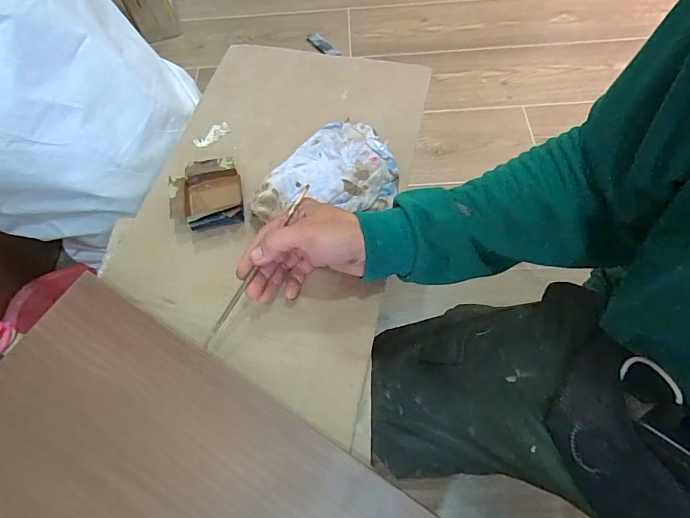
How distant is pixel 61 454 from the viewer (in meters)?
0.36

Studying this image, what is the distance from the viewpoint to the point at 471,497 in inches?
25.21

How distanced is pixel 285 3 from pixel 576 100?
0.83 m

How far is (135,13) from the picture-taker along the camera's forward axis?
102.9 cm

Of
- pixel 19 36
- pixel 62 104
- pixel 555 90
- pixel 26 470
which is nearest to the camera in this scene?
pixel 26 470

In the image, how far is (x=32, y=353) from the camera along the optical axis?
0.40 metres

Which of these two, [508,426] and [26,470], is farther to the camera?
[508,426]

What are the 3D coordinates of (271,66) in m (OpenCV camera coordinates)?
(-0.104, -0.273, 0.572)

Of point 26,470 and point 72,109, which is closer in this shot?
point 26,470

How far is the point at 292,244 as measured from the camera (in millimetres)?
359

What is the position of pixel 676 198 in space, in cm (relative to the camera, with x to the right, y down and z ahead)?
(23.3, -4.3, 29.0)

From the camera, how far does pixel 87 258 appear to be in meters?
0.71

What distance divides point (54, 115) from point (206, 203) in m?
0.19

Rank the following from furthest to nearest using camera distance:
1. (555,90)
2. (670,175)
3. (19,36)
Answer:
(555,90)
(19,36)
(670,175)

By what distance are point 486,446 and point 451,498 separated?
0.23m

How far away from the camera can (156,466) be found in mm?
353

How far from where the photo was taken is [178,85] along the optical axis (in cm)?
62.6

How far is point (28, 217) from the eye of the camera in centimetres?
53.9

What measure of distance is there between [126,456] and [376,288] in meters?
0.26

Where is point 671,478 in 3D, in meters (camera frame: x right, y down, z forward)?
(0.250, 0.167, 0.327)

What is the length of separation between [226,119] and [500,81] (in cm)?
74.9

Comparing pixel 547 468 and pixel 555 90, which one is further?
pixel 555 90

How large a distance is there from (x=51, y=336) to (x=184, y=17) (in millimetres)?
1096
